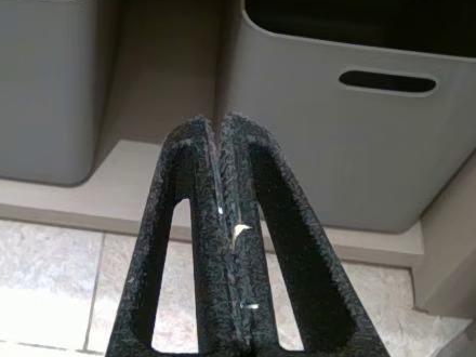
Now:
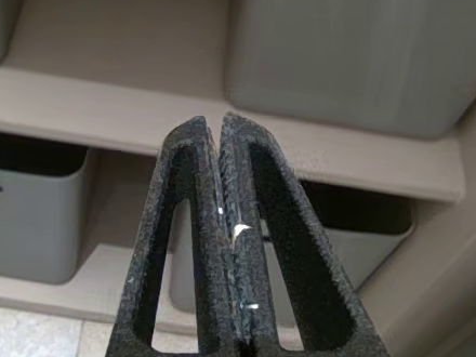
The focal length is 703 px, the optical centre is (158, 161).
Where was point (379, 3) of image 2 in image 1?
out of view
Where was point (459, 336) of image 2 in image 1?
out of view
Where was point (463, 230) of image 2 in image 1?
out of view
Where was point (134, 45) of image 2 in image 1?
out of view
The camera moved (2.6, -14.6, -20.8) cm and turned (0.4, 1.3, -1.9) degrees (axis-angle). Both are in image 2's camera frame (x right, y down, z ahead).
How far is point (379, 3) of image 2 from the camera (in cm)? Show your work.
In image 1: out of view, so can't triangulate
Depth by eye ≈ 54.9 cm
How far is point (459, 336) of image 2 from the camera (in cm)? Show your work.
In image 1: out of view, so can't triangulate
Depth by eye ≈ 71.5 cm
